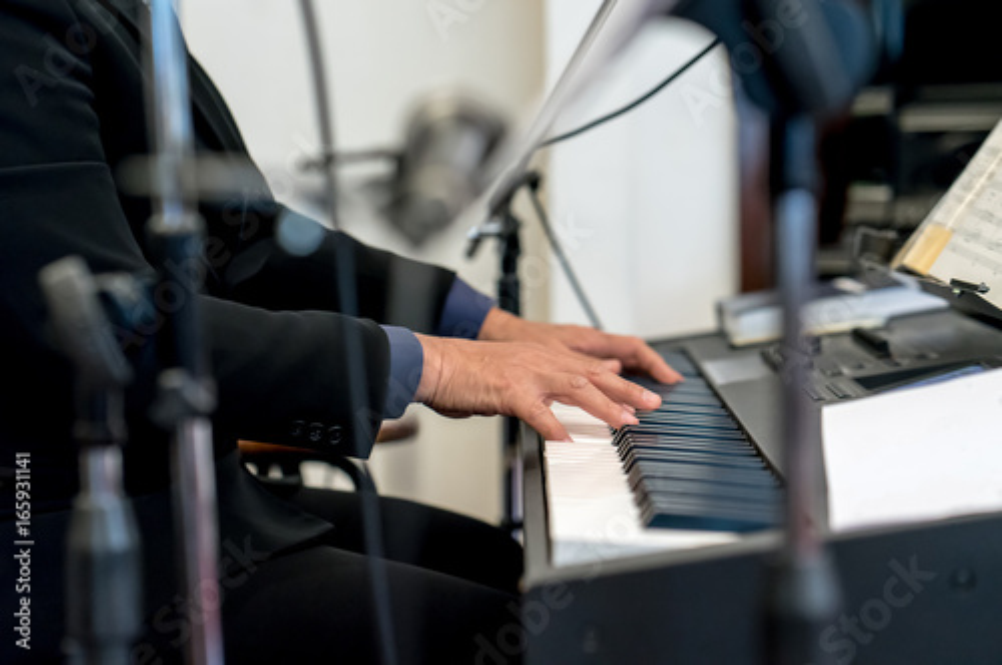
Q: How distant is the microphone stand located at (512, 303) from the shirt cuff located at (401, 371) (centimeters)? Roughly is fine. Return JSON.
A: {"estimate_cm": 54}
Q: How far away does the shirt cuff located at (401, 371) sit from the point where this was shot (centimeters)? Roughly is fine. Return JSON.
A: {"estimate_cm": 144}
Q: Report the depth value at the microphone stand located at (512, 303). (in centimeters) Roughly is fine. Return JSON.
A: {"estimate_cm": 196}
